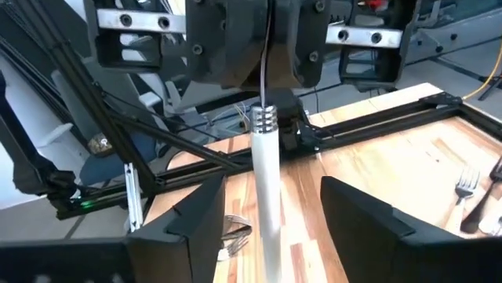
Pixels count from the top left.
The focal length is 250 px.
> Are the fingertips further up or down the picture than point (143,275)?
The fingertips are further up in the picture.
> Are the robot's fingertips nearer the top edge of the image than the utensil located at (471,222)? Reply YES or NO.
YES.
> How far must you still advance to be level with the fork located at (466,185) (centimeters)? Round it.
25 cm from the fingertips.
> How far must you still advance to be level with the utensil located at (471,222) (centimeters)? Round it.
19 cm from the fingertips.
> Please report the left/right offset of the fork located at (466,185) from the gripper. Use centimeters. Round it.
Approximately 32 cm right.
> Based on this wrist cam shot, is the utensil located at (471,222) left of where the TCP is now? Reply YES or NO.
NO
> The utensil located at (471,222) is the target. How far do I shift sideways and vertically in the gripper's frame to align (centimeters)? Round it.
It's 29 cm right and 17 cm down.
